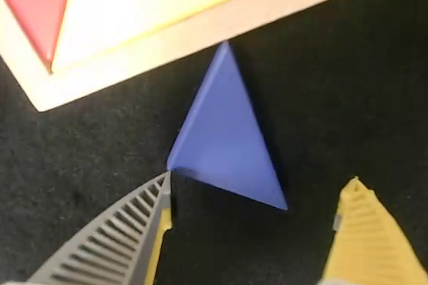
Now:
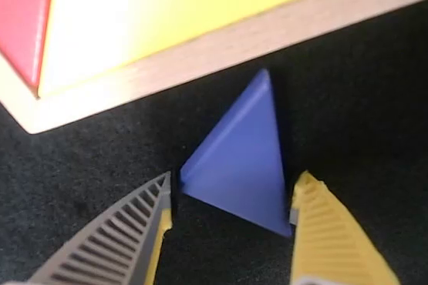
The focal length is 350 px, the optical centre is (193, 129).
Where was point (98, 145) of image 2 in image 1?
[99, 129]
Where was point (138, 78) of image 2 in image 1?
[140, 57]
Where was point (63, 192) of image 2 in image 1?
[62, 181]
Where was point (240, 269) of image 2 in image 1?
[233, 270]
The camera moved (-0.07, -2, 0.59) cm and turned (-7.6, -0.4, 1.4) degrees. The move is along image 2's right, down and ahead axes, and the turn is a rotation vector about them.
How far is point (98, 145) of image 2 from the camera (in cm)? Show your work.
In image 1: (99, 129)
Lens distortion: small
Corrected for the turn = (99, 129) rotated by (7.6, 0.4, -1.4) degrees = (100, 85)
Disparity in y = 85 - 145 = -60 px
Pixels from centre = 85 - 129 = -44 px
Depth = (focal length * move down - pixels from centre * move ahead) / disparity = (350 * (-2) - (-44) * 0.59) / (-60) = (-700 - (-25.96)) / (-60) = -674.04 / (-60) = 11.2 cm
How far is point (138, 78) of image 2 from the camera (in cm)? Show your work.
In image 1: (140, 57)
Lens distortion: small
Corrected for the turn = (140, 57) rotated by (7.6, 0.4, -1.4) degrees = (138, 8)
Disparity in y = 8 - 78 = -70 px
Pixels from centre = 8 - 129 = -121 px
Depth = (focal length * move down - pixels from centre * move ahead) / disparity = (350 * (-2) - (-121) * 0.59) / (-70) = (-700 - (-71.39)) / (-70) = -628.61 / (-70) = 9.0 cm
